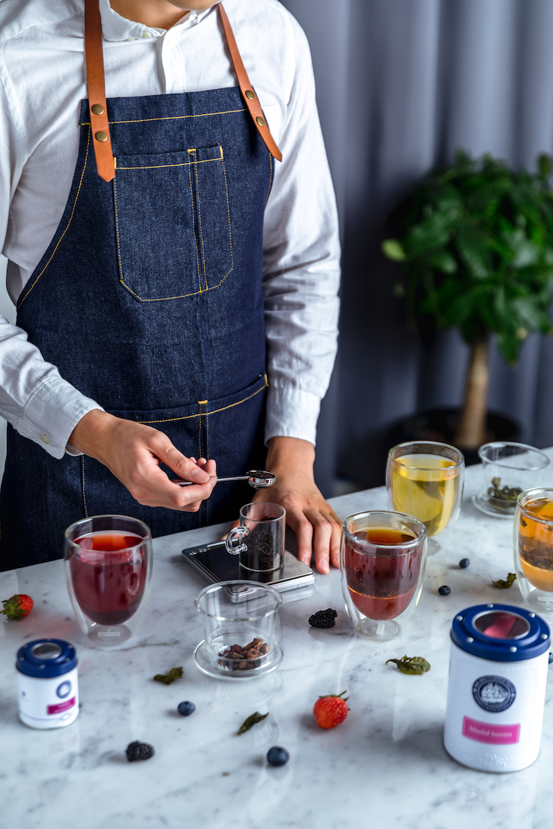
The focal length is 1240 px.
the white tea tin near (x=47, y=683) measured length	7.3 centimeters.
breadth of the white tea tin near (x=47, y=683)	4.8 centimeters.
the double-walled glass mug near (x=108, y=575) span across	7.7 centimeters.
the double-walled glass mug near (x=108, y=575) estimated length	12.0 centimeters.
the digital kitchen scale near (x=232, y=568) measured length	13.5 centimeters.
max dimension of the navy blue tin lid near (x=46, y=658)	5.0 centimeters.
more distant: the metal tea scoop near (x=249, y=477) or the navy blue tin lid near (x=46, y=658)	The metal tea scoop.
